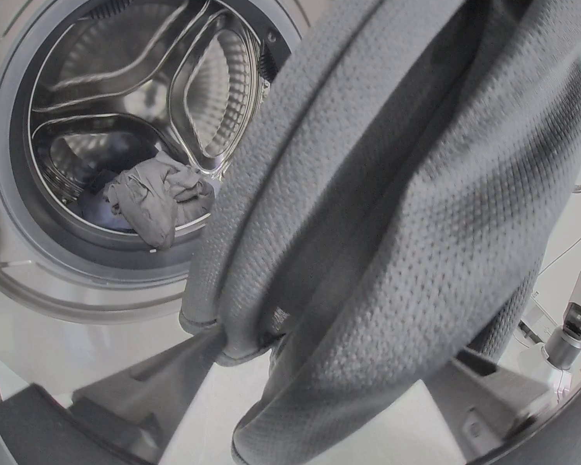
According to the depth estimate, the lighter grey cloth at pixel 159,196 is 9.7 in from the camera.
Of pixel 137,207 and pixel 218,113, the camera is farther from pixel 218,113.
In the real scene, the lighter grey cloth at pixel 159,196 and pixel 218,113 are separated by 12.3 in, point to point.
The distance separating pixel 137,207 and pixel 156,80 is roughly 10.1 in.
